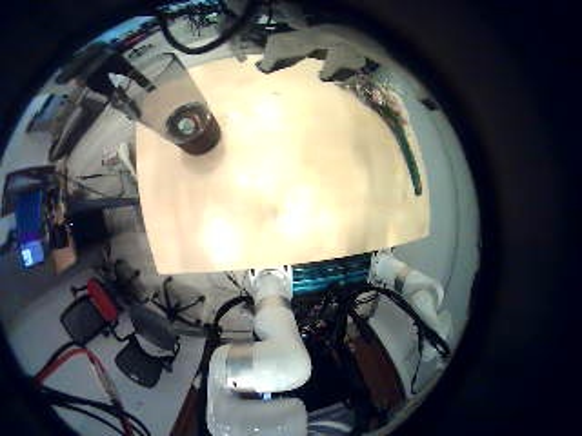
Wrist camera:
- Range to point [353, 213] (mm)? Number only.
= 306
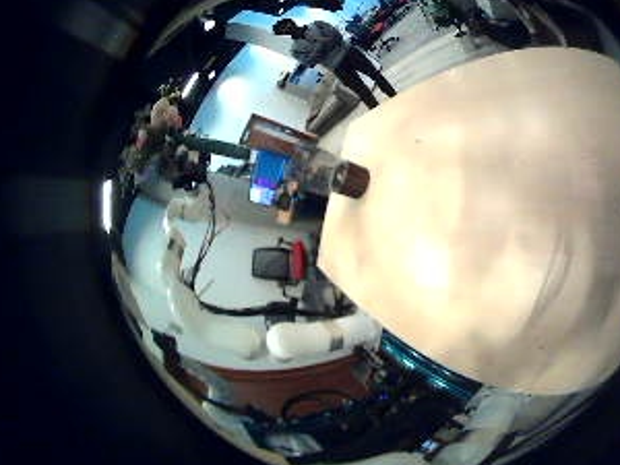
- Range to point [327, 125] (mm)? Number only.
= 3073
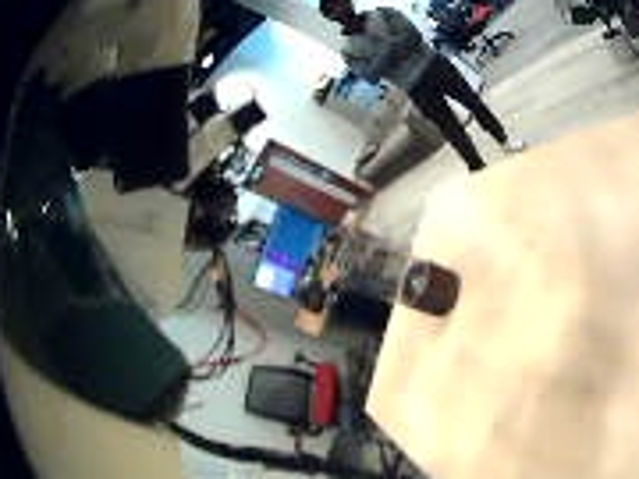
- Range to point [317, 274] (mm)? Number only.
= 2001
